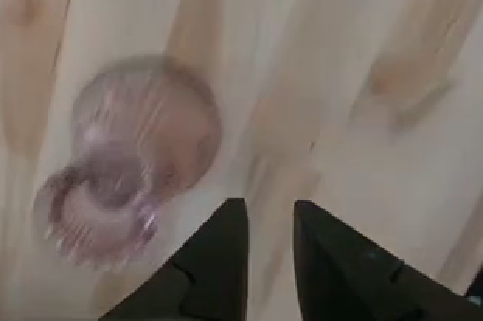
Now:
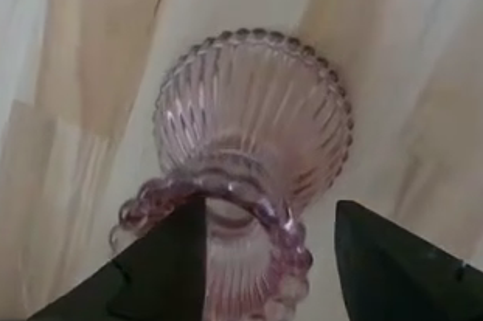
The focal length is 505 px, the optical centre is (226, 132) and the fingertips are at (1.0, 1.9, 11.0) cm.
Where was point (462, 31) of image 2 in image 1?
[278, 54]
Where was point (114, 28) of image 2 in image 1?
[25, 73]
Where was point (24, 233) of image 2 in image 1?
out of view
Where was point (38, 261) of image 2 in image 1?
out of view
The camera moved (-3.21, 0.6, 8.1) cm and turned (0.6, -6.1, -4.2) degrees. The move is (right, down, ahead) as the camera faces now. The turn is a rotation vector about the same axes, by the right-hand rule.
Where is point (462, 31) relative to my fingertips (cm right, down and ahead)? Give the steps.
Match in image 1: (278, 54)
Lens distortion: small
Without the rotation = (278, 54) rotated by (-0.6, 6.1, 4.2) degrees = (338, 64)
Shift in x = 338 - 462 = -124 px
Pixels from centre = 338 - 226 = 112 px
Depth = (focal length * move right - pixels from centre * move ahead) / shift = (505 * (-3.21) - 112 * 8.1) / (-124) = (-1621.05 - 907.2) / (-124) = -2528.25 / (-124) = 20.4 cm
Right of the camera = (x - centre x) * depth / focal length = (462 - 226) * 20.4 / 505 = 9.5 cm
Down from the camera = (y - centre y) * depth / focal length = (31 - 132) * 20.4 / 505 = -4.1 cm
Offset = (right, down, depth) - fingertips = (9.5, -4.1, 20.4) - (1.0, 1.9, 11.0) = (8.5, -6.0, 9.4) cm
Between the fingers? no
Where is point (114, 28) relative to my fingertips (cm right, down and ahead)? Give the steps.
Match in image 1: (25, 73)
Lens distortion: small
Without the rotation = (25, 73) rotated by (-0.6, 6.1, 4.2) degrees = (90, 68)
Shift in y = 68 - 28 = 40 px
Pixels from centre = 68 - 132 = -64 px
Depth = (focal length * move down - pixels from centre * move ahead) / shift = (505 * 0.6 - (-64) * 8.1) / 40 = (303 - (-518.4)) / 40 = 821.4 / 40 = 20.5 cm
Right of the camera = (x - centre x) * depth / focal length = (114 - 226) * 20.5 / 505 = -4.5 cm
Down from the camera = (y - centre y) * depth / focal length = (28 - 132) * 20.5 / 505 = -4.2 cm
Offset = (right, down, depth) - fingertips = (-4.5, -4.2, 20.5) - (1.0, 1.9, 11.0) = (-5.5, -6.1, 9.5) cm
Between the fingers? no
